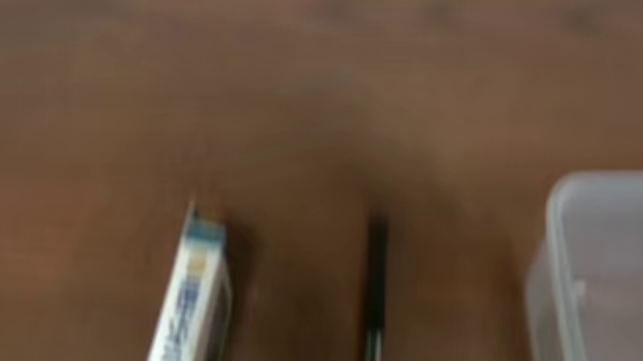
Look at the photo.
The depth at the point at column 68, row 245 is 41.3 cm.
Relative to the camera, the point at column 119, row 196 sits at a depth of 43.2 cm.
The point at column 42, row 174 is at a depth of 44.2 cm.
In this image, the point at column 133, row 32 is behind the point at column 87, row 190 by roughly 7.6 cm.
The point at column 472, row 302 is at a depth of 38.3 cm.
The camera is separated from the point at column 210, row 146 by 45.0 cm.
Straight-line distance, the point at column 133, row 32 to the point at column 68, row 245: 18.5 cm.
